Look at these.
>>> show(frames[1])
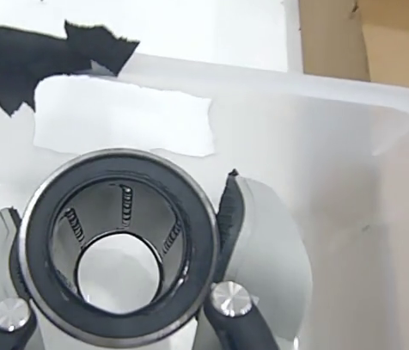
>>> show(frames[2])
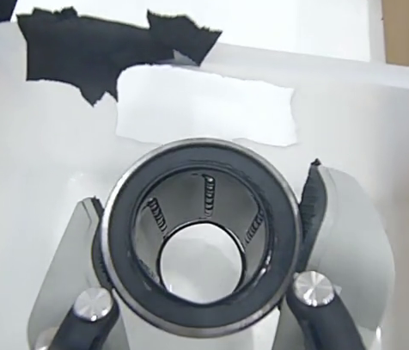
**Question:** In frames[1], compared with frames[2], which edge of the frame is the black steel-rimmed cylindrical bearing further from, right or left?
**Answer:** right

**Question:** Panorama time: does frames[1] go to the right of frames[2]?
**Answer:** yes

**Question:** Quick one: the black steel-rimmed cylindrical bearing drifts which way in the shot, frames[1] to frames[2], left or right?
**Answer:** right

